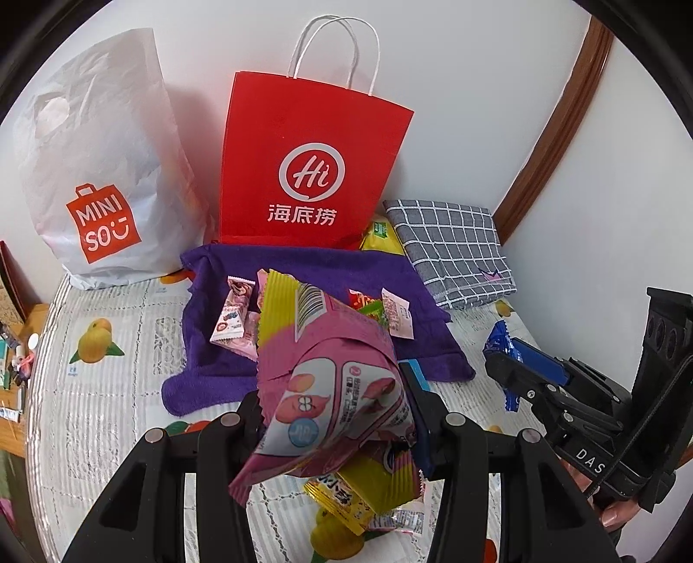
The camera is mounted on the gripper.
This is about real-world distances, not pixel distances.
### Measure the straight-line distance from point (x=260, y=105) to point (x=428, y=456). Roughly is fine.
The distance is about 32 centimetres.

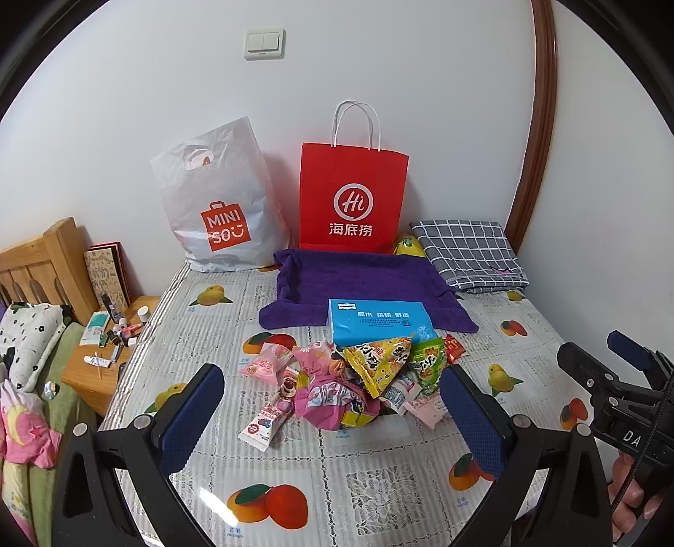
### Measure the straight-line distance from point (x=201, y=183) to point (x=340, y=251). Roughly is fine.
The distance is about 34 centimetres.

